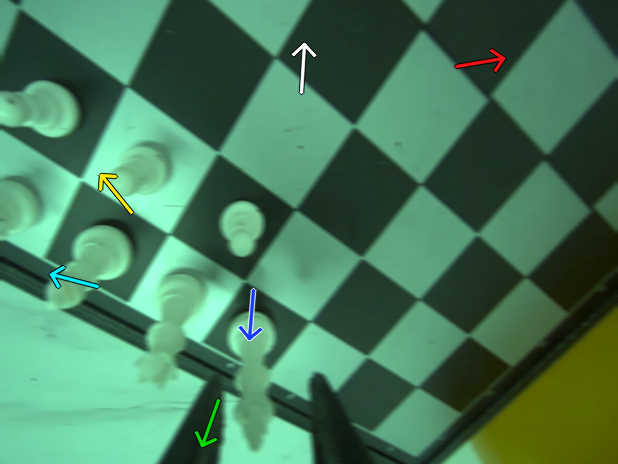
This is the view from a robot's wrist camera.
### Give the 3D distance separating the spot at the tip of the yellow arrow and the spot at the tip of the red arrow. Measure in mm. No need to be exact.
149 mm

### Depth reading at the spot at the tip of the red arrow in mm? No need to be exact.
114 mm

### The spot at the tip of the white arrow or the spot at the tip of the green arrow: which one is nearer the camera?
the spot at the tip of the green arrow

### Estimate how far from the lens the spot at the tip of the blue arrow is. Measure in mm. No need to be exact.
117 mm

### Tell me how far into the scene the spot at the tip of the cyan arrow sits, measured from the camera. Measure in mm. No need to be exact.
103 mm

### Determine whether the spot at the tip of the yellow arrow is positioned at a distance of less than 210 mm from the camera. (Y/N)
Y

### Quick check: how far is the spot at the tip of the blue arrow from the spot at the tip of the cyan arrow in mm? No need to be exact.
83 mm

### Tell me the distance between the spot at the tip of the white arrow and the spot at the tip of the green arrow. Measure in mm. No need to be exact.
111 mm

